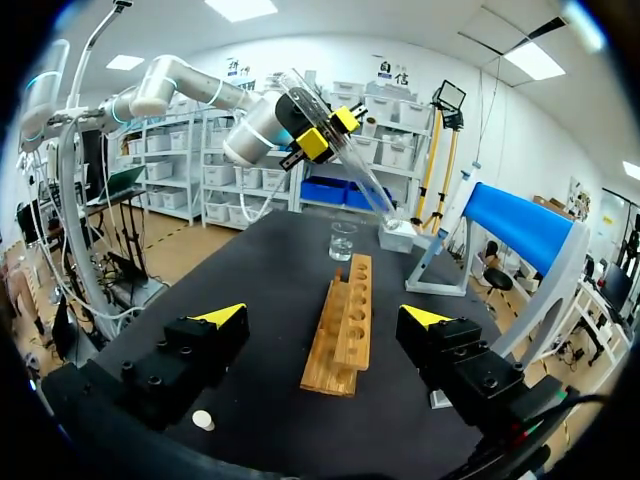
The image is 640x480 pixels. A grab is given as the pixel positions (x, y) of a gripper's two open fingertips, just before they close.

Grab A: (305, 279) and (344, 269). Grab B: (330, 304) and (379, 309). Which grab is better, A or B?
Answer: B

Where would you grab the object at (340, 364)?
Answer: [[336, 306], [373, 312]]

